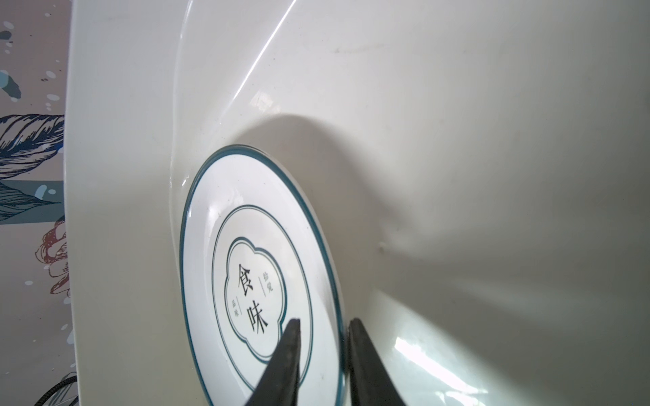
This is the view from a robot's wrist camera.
Horizontally speaking, is the white plate at column 258, row 274 right of the tool tip? No.
What is the depth gap between the gripper fingertips and the white plate at column 258, row 274, along the approach direction only? Use a full sentence. The along-axis distance from the fingertips to the white plate at column 258, row 274 works out to 5.1 cm.
